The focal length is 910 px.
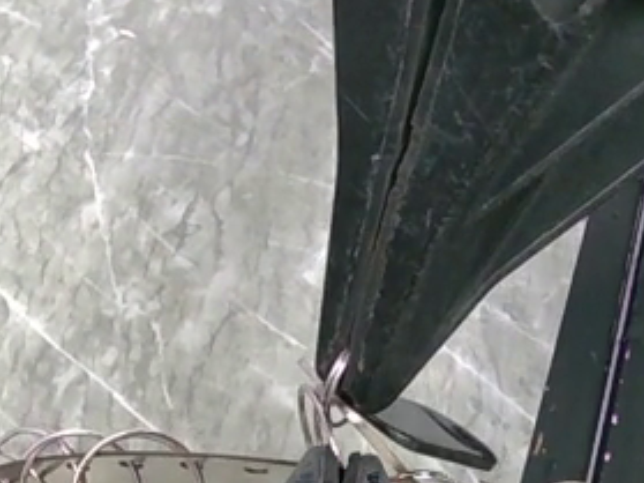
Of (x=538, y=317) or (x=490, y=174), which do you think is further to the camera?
(x=538, y=317)

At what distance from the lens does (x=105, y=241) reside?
0.467 m

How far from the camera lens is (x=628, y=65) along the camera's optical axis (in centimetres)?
13.1

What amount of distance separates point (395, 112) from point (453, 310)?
40 millimetres

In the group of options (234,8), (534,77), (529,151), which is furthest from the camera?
(234,8)

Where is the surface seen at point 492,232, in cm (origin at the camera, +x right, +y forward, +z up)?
(2.7, 14.4, 0.1)

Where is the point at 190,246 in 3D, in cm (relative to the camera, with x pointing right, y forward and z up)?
(-6.6, 47.0, -0.3)

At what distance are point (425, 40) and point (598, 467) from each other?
1.178 ft

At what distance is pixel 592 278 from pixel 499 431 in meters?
0.106

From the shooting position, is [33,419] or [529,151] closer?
[529,151]

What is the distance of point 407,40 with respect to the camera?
11.7 centimetres

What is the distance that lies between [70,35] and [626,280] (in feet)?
1.106

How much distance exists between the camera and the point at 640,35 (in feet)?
0.433

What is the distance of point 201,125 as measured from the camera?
0.509 m

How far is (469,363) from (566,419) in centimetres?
5.6

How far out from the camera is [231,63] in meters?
0.534

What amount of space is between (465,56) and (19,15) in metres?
0.477

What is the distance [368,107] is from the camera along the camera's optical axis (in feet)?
0.410

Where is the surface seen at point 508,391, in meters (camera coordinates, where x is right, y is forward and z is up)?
(0.094, 0.443, -0.075)

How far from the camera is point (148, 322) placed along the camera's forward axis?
446 millimetres

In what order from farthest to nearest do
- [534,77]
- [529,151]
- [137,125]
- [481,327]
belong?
[137,125]
[481,327]
[529,151]
[534,77]

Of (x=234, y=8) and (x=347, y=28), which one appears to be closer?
(x=347, y=28)

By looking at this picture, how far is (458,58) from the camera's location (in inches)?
4.41
